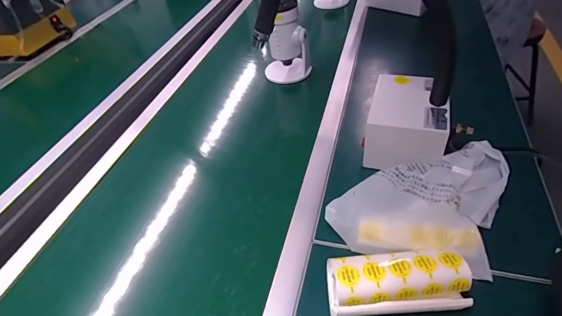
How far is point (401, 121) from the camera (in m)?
0.569
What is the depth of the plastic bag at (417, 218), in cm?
54.1
